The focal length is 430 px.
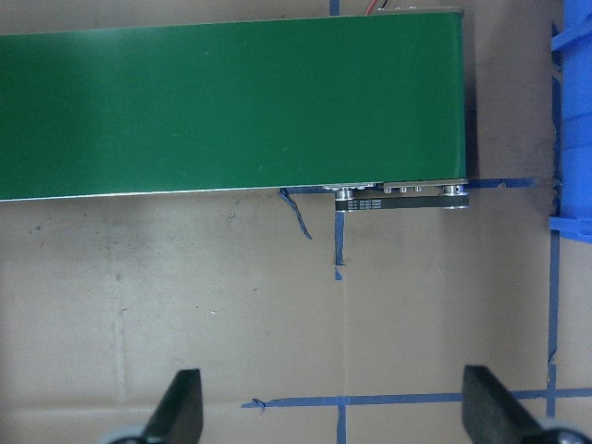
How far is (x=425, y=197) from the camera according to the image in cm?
40.2

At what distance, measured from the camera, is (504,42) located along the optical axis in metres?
0.456

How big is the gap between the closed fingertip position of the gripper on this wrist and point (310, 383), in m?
0.345

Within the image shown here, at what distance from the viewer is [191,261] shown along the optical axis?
18.58 inches

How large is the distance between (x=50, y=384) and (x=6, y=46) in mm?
355

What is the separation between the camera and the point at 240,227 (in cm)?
46.9

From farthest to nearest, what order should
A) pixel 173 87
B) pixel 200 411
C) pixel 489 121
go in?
pixel 489 121 > pixel 173 87 > pixel 200 411

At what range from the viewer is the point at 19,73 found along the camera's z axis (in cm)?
39.0

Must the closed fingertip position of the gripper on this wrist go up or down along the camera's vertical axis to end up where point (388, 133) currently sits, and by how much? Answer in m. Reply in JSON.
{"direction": "up", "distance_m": 0.139}

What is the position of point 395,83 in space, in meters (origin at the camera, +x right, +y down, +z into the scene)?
(0.089, -0.126, 0.392)

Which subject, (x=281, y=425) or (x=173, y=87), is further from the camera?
(x=281, y=425)

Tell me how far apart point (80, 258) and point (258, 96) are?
26.6cm

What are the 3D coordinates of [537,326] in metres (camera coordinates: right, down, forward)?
(0.268, 0.117, 0.479)

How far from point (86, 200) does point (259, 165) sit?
20.9cm

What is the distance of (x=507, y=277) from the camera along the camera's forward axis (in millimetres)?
474

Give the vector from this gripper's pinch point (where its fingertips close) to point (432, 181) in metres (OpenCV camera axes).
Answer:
(0.111, -0.095, 0.234)

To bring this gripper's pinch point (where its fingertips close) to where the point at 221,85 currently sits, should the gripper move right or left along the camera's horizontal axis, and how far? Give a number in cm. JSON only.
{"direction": "left", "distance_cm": 8.1}

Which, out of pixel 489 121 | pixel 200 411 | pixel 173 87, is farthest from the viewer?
pixel 489 121

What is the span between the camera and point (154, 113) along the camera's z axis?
0.393 meters

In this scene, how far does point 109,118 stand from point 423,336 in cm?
39.2

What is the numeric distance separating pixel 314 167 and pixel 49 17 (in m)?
0.329

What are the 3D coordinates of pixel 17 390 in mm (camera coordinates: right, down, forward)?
(-317, 191, 482)

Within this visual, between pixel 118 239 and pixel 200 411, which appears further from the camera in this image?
pixel 118 239

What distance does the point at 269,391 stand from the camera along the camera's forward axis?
0.483 metres

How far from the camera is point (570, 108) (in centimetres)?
44.3

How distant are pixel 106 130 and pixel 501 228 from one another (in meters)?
0.415
